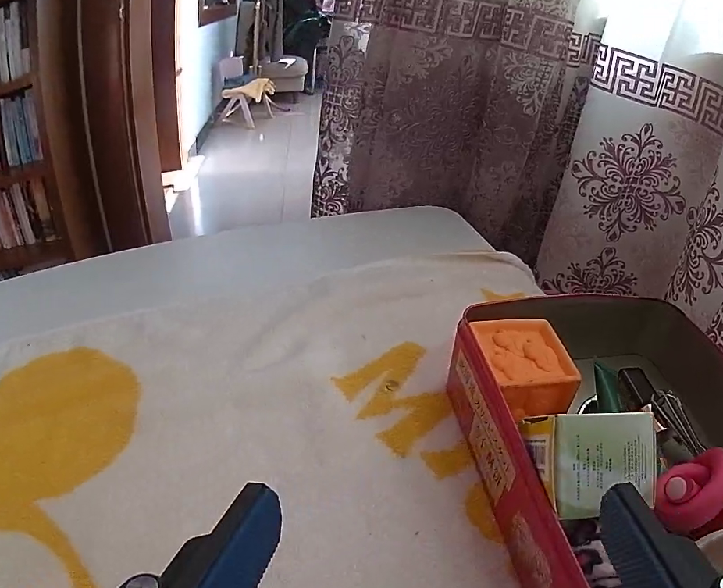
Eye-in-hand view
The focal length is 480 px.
In this image, the depth of the orange cube at x=529, y=359 is roughly 25.1 centimetres.
As the crow flies, the white table at x=119, y=277 to the red rectangular tin at x=513, y=535 is 41.3 centimetres.
The red rectangular tin at x=513, y=535 has a depth from the camera of 20.0 centimetres.
The range from the camera to the knotted pink foam roller at x=697, y=489 is 16.9 centimetres.
The range offset of the white table at x=119, y=277 beyond pixel x=204, y=521 is 21.0 centimetres.
Pixel x=402, y=9 appears at a camera distance of 42.9 centimetres.
